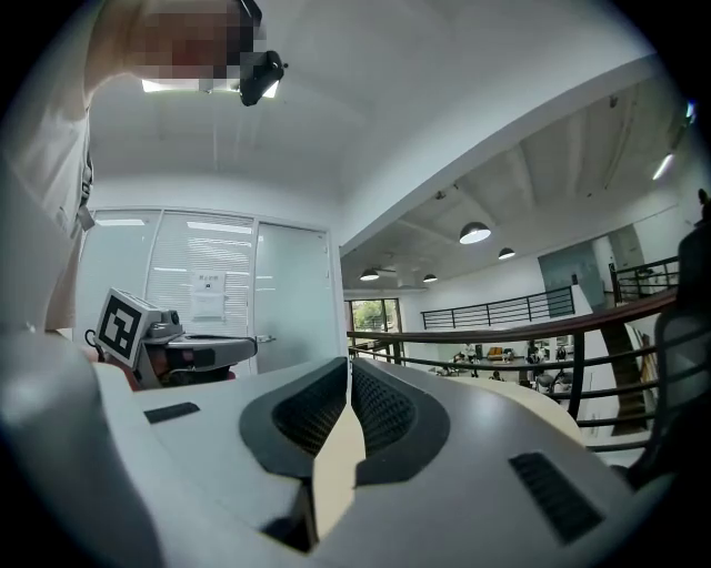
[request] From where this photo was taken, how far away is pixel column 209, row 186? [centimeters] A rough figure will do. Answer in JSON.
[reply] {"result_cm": 149}
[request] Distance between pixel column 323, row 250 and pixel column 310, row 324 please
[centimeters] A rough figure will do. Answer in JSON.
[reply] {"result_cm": 97}
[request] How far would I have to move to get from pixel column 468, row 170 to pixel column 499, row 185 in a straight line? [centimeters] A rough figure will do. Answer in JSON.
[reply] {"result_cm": 364}
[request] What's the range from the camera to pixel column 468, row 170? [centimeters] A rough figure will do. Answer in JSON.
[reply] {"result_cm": 102}
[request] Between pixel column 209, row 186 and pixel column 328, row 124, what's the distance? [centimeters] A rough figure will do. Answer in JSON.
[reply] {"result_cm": 173}
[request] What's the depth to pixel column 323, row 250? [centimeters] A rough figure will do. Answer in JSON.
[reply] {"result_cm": 219}
